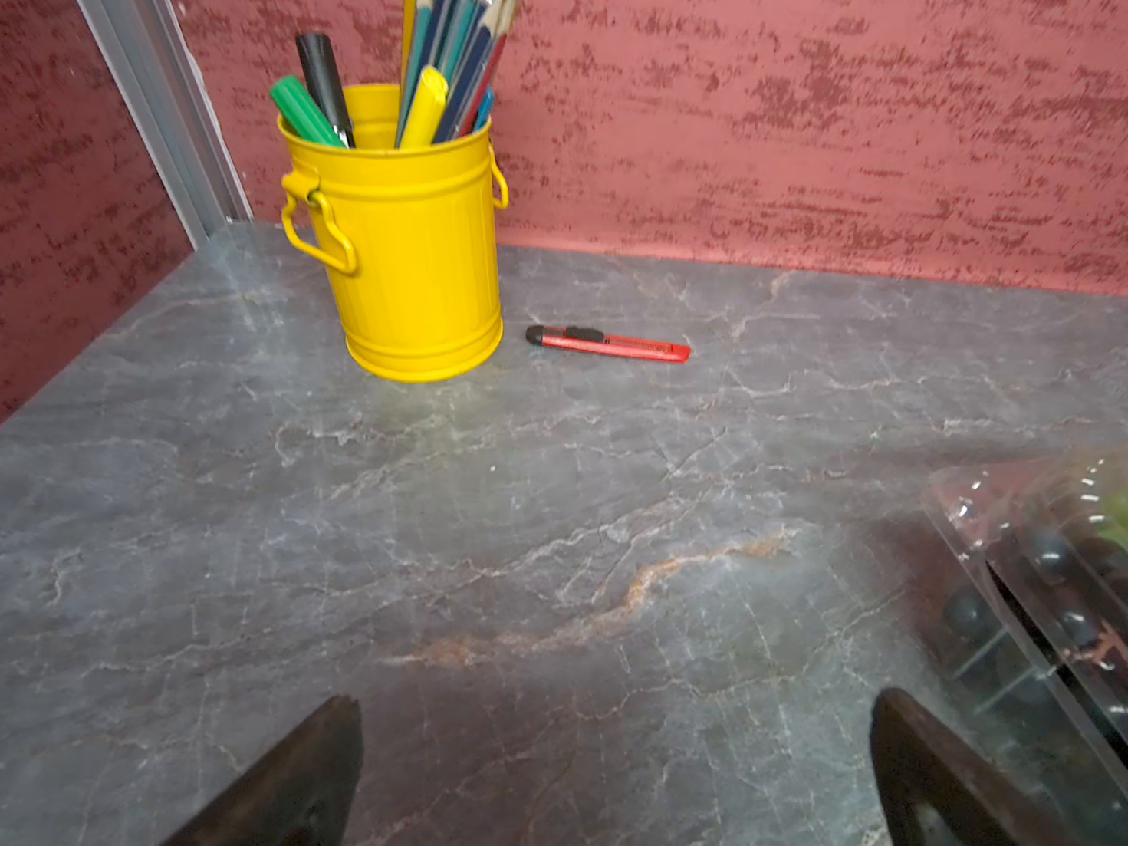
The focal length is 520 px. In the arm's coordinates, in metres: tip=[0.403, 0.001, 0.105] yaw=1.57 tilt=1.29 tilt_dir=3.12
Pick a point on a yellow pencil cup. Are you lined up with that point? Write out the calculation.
Yellow pencil cup: pixel (403, 232)
Going straight down, the gripper lands at: (589, 838)
Offset right in the image ≈ -0.097 m
Offset up in the image ≈ 0.194 m
Image right, in the arm's axes = (cos(yaw), sin(yaw)) = (cos(1.57), sin(1.57)) = (0.001, 1.000)
Image up, in the arm's axes = (-sin(yaw), cos(yaw)) = (-1.000, 0.001)
Move = offset right * image right + offset up * image up = -0.097 * (0.001, 1.000) + 0.194 * (-1.000, 0.001) = (-0.194, -0.097) m
New position = tip + move = (0.403, 0.001) + (-0.194, -0.097) = (0.209, -0.096) m
Length of the move = sqrt((-0.194)^2 + (-0.097)^2) = 0.217 m
Lined up (within 0.02 m)? 0.217 >= 0.02, so no
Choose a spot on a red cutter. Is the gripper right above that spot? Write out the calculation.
Red cutter: pixel (606, 343)
Going straight down, the gripper lands at: (589, 838)
Offset right in the image ≈ 0.001 m
Offset up in the image ≈ 0.233 m
Image right, in the arm's axes = (cos(yaw), sin(yaw)) = (cos(1.57), sin(1.57)) = (0.001, 1.000)
Image up, in the arm's axes = (-sin(yaw), cos(yaw)) = (-1.000, 0.001)
Move = offset right * image right + offset up * image up = 0.001 * (0.001, 1.000) + 0.233 * (-1.000, 0.001) = (-0.233, 0.001) m
New position = tip + move = (0.403, 0.001) + (-0.233, 0.001) = (0.170, 0.002) m
Length of the move = sqrt((-0.233)^2 + 0.001^2) = 0.233 m
Lined up (within 0.02 m)? 0.233 >= 0.02, so no
